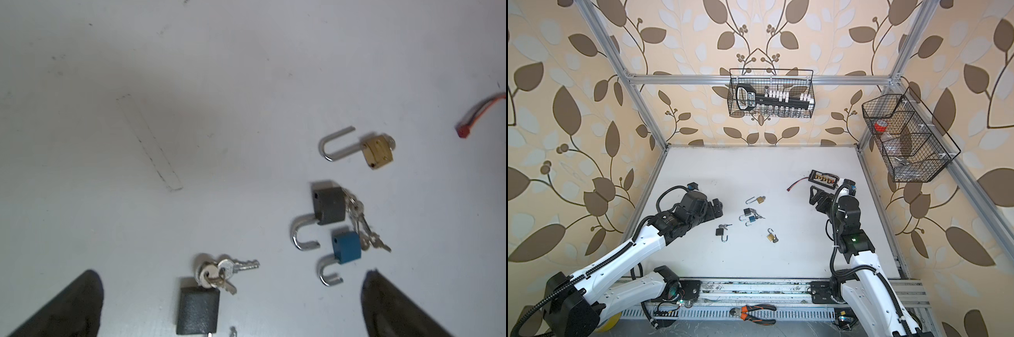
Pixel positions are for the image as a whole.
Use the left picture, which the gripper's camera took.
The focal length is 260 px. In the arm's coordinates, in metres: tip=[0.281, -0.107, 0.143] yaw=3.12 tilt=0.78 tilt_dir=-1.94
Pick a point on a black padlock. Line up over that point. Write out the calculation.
Black padlock: at (198, 310)
Going straight down, the gripper lands at: (179, 245)
Gap right in the picture ≈ 0.016 m
Gap up in the picture ≈ -0.044 m
Picture right, in the arm's axes = (cos(yaw), sin(yaw)) = (cos(3.12), sin(3.12)) = (-1.000, 0.022)
Picture up, in the arm's axes = (-sin(yaw), cos(yaw)) = (-0.022, -1.000)
Move = gap right × picture right + gap up × picture up = 0.016 × (-1.000, 0.022) + (-0.044) × (-0.022, -1.000) = (-0.015, 0.044) m
Goal = tip + move = (0.281, -0.107) + (-0.015, 0.044) = (0.266, -0.063) m
Distance to move = √((-0.015)² + 0.044²) = 0.046 m
Lined up before the move (within 0.02 m)? 0.046 ≥ 0.02, so no
